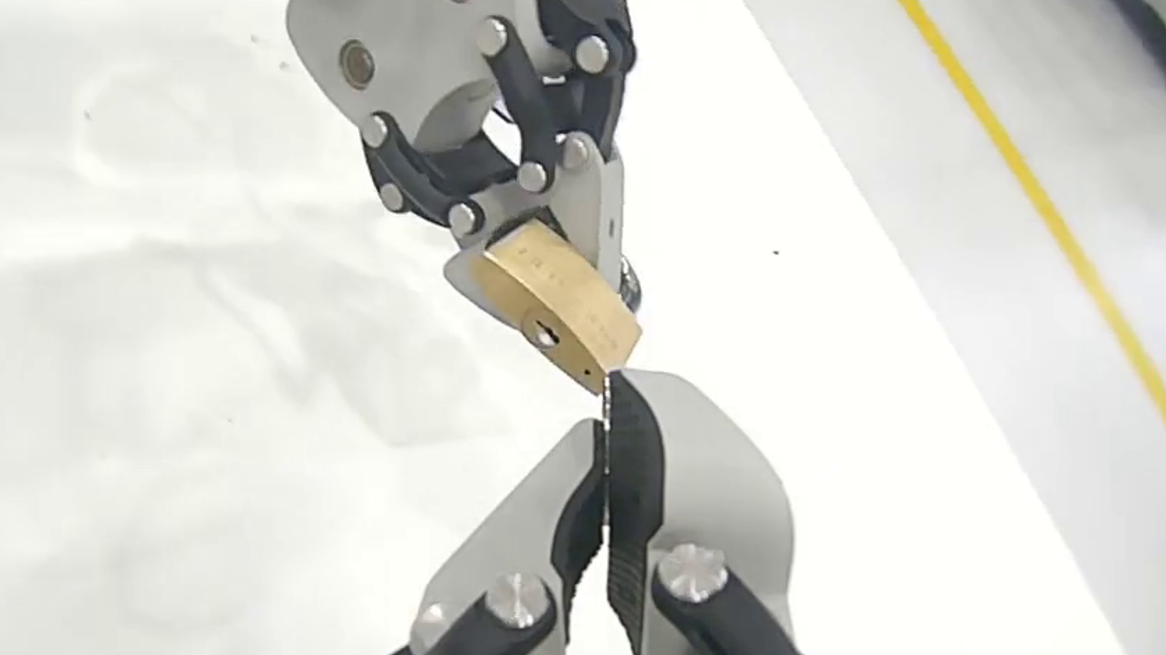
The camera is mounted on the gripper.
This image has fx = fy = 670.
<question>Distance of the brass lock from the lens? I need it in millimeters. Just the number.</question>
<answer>177</answer>
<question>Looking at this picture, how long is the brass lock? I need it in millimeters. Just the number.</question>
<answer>49</answer>
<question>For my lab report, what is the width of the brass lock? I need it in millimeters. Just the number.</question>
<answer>26</answer>
